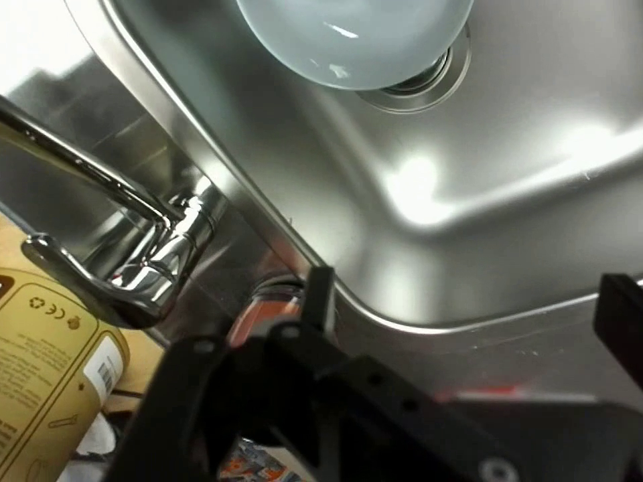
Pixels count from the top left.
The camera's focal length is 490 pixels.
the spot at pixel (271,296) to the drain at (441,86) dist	10 inches.
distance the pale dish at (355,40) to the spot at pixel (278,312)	9 inches.
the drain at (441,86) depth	18 inches.
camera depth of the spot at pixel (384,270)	19 inches.
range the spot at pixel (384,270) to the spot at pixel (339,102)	7 inches.
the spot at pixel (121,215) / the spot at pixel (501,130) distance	14 inches.
